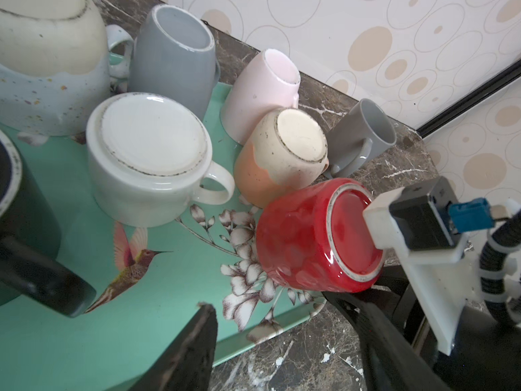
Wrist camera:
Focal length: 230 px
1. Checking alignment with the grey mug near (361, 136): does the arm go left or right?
Right.
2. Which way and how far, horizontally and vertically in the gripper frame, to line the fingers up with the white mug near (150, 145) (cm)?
9.7 cm to the left, then 4.1 cm up.
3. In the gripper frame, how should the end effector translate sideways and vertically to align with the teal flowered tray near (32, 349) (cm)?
16.7 cm to the left, then 6.7 cm down.
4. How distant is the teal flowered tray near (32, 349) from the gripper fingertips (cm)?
~18.2 cm.
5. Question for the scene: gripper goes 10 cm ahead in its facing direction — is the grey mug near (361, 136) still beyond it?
Yes.
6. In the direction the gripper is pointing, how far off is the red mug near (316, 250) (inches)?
~2.4 in.
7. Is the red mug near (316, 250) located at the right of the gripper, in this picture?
Yes.
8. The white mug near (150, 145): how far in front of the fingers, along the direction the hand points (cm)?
~9.8 cm.
